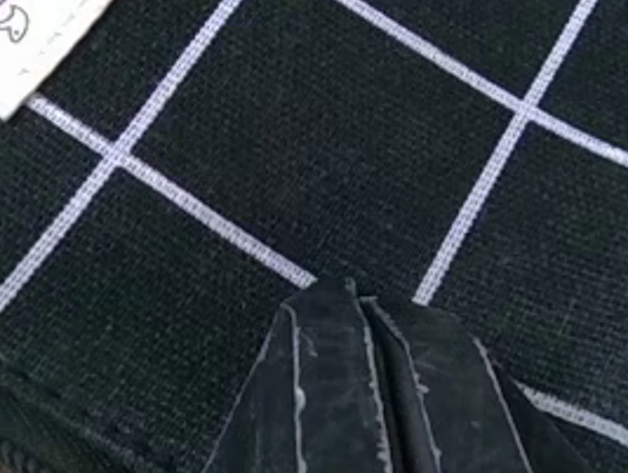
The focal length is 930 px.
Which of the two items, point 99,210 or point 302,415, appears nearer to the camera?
point 302,415

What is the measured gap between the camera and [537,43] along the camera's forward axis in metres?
0.13

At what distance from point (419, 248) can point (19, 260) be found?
0.150 feet

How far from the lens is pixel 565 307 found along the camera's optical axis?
0.11m

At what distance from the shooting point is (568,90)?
0.413 ft

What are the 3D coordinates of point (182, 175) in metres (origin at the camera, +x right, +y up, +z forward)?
(-0.016, 0.007, 0.110)

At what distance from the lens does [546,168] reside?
0.391 ft

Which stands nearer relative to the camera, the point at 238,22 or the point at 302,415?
the point at 302,415

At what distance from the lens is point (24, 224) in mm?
103

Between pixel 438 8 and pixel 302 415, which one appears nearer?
pixel 302 415

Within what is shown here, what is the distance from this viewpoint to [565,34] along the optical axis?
131 millimetres

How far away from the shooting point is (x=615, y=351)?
10.9cm

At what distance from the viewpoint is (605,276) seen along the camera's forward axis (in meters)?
0.11

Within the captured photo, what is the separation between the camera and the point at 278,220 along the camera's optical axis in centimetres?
10.9

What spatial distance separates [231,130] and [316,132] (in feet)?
0.04

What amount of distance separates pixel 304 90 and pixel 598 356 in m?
0.05

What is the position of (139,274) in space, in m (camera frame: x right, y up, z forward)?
(-0.019, -0.004, 0.103)

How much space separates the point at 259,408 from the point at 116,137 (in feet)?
0.16

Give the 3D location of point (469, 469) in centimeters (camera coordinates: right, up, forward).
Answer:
(1.1, -1.6, 6.6)
